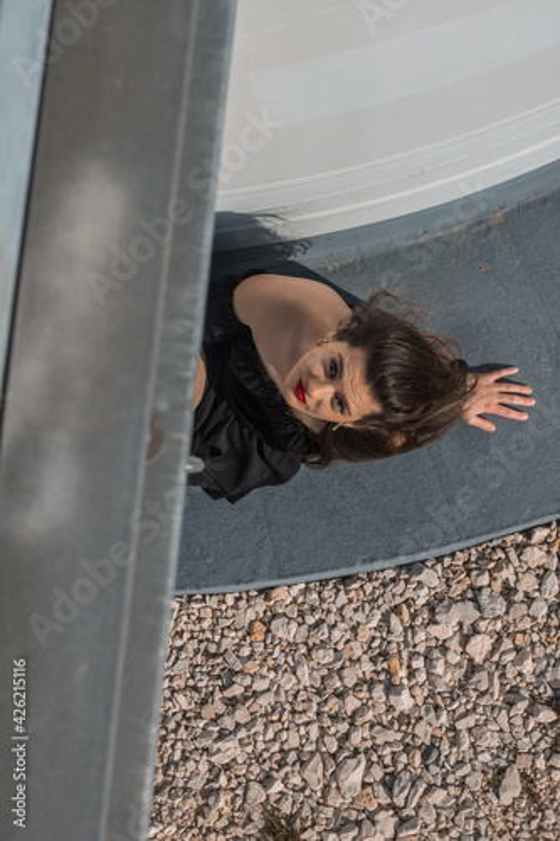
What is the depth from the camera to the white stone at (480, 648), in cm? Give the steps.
Edges: (487, 634), (470, 659)
Actual size parallel to the image plane ~ 12.2 cm
Apparent size = sqrt((487 - 470)**2 + (659 - 634)**2) = 30 px
Focal length ~ 760 px
Depth = focal length * actual size / apparent size = 760 * 12.2 / 30 = 309.1 cm
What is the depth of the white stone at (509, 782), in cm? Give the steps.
Edges: (516, 766), (502, 804)
Actual size parallel to the image plane ~ 16.4 cm
Apparent size = sqrt((516 - 502)**2 + (804 - 766)**2) = 40 px
Depth = focal length * actual size / apparent size = 760 * 16.4 / 40 = 311.6 cm
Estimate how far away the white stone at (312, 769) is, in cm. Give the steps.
Edges: (316, 752), (316, 790)
Actual size parallel to the image plane ~ 15.5 cm
Apparent size = 790 - 752 = 38 px
Depth = focal length * actual size / apparent size = 760 * 15.5 / 38 = 310.0 cm
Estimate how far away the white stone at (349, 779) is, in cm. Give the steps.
Edges: (357, 755), (348, 800)
Actual size parallel to the image plane ~ 18.4 cm
Apparent size = sqrt((357 - 348)**2 + (800 - 755)**2) = 46 px
Depth = focal length * actual size / apparent size = 760 * 18.4 / 46 = 304.0 cm
